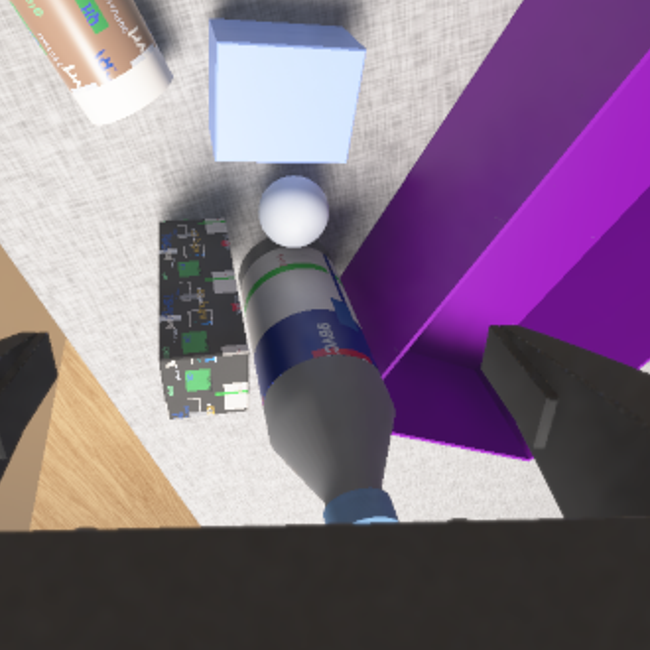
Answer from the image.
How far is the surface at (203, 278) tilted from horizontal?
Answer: About 90°
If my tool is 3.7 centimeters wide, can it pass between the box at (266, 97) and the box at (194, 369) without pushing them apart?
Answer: Yes
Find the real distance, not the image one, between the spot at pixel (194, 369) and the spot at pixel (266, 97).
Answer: About 12.4 centimeters
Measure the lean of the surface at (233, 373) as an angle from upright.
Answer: About 90°
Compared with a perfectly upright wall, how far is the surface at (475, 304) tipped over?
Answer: About 90°
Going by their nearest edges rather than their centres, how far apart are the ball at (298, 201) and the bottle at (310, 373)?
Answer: About 0.6 centimeters
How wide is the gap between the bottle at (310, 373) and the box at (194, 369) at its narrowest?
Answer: About 0.8 centimeters
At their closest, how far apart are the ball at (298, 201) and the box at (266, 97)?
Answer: About 1.9 centimeters
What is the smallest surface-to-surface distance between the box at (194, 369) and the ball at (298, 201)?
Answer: About 2.0 centimeters
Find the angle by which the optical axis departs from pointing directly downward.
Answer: About 44°
